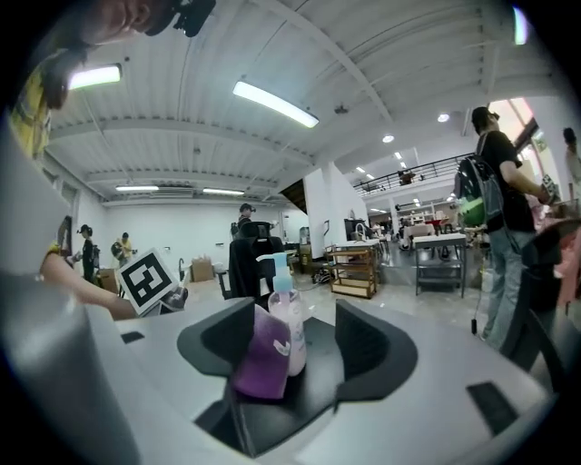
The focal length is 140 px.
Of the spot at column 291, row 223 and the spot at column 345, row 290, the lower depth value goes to the spot at column 345, row 290.
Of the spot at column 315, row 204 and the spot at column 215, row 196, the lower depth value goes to the spot at column 315, row 204.
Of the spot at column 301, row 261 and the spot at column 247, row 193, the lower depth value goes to the spot at column 301, row 261.
